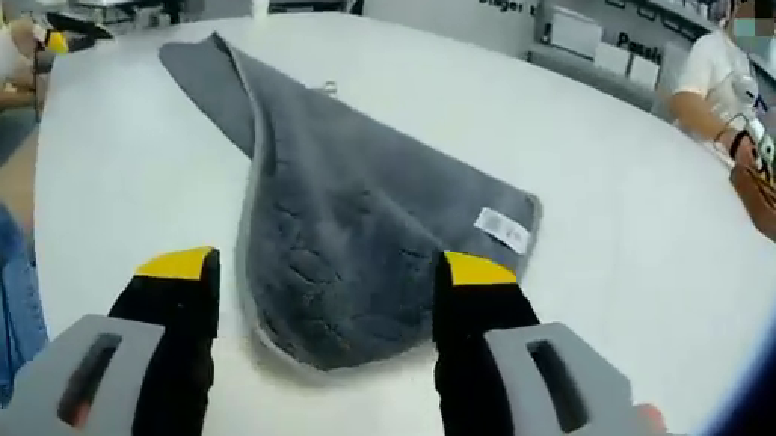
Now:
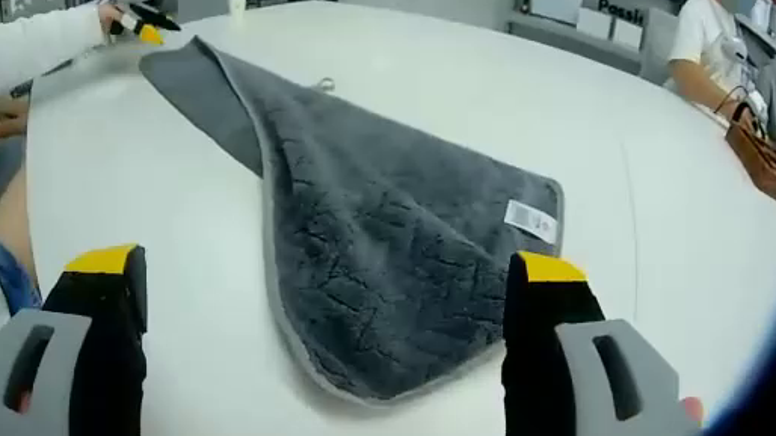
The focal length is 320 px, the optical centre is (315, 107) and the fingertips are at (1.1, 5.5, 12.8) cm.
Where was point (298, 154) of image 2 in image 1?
[286, 141]
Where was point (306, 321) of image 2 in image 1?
[263, 286]
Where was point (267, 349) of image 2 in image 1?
[224, 308]
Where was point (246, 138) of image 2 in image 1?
[245, 124]
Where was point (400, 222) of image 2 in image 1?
[368, 209]
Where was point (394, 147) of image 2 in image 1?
[380, 147]
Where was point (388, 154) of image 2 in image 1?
[373, 153]
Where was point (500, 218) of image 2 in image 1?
[471, 222]
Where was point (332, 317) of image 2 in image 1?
[288, 285]
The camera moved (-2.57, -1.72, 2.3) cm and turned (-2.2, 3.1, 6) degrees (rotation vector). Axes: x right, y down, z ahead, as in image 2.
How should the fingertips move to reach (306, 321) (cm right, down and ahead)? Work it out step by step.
Same point in image 1: (263, 286)
Lens distortion: too large to triangulate
Depth ≈ 15.7 cm
Right of the camera ≈ -0.5 cm
Down from the camera ≈ 12.6 cm
Offset = (right, down, depth) - fingertips = (-0.5, 12.6, 15.7) - (1.1, 5.5, 12.8) = (-1.6, 7.1, 2.9) cm
Is that point where the fingertips would close? no
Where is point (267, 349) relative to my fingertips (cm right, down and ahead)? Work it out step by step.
Same point in image 1: (224, 308)
Lens distortion: too large to triangulate
Depth ≈ 14.5 cm
Right of the camera ≈ -2.8 cm
Down from the camera ≈ 14.1 cm
Offset = (right, down, depth) - fingertips = (-2.8, 14.1, 14.5) - (1.1, 5.5, 12.8) = (-3.9, 8.6, 1.7) cm
Is that point where the fingertips would close? no
